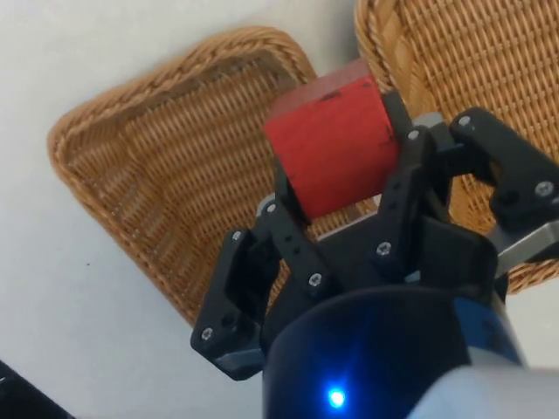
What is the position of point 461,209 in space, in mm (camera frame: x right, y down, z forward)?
(145, -7, 429)

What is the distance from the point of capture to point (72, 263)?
52.2cm

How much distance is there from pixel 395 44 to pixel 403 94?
0.039 meters

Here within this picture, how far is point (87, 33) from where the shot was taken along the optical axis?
1.276 feet

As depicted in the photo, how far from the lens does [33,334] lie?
0.584 metres

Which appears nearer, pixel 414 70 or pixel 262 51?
pixel 262 51

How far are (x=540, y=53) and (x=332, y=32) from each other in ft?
0.495

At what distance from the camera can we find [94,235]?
1.646 ft

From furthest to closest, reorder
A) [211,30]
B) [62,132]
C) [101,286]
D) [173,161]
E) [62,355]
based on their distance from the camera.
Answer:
[62,355], [101,286], [173,161], [211,30], [62,132]

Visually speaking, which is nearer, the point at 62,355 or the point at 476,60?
the point at 476,60

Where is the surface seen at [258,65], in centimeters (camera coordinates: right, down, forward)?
(-1.6, -11.2, 38.9)

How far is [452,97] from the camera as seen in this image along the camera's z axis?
0.406 meters

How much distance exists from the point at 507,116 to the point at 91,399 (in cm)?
56.1

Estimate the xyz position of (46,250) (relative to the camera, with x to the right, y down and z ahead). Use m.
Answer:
(-0.225, 0.031, 0.513)

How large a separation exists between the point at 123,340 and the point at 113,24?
13.66 inches

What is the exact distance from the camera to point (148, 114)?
41.3 centimetres

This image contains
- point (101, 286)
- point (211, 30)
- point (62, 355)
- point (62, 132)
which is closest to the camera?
point (62, 132)

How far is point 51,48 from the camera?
0.395 m

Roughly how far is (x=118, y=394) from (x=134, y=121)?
38.1 centimetres

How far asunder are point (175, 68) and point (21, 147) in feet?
0.611

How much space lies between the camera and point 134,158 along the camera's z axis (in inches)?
17.17

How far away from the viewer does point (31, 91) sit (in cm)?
41.5

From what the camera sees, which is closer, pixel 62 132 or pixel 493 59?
pixel 62 132
